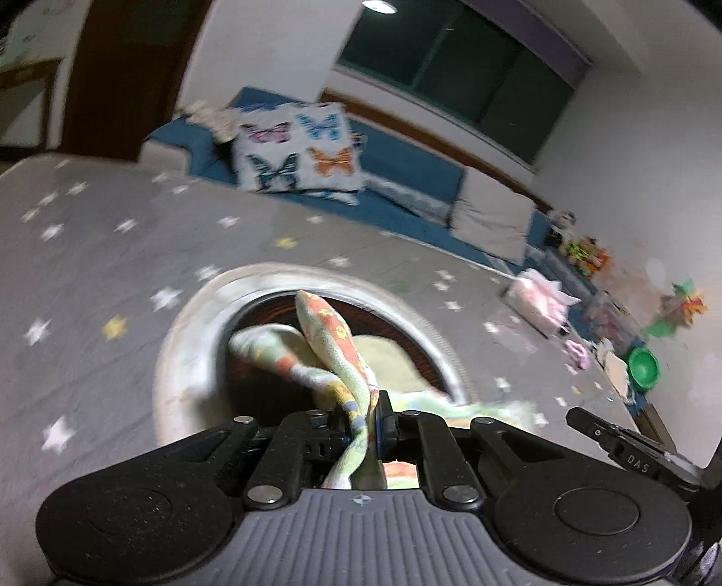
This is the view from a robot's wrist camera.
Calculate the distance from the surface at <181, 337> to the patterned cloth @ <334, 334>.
17 centimeters or so.

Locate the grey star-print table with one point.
<90, 235>

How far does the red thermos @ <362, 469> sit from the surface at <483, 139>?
This photo doesn't show any red thermos.

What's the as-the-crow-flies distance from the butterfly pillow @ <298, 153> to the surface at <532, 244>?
My estimate is 178 centimeters.

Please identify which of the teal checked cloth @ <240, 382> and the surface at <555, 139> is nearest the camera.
I'd need a view that shows the teal checked cloth, and this one doesn't.

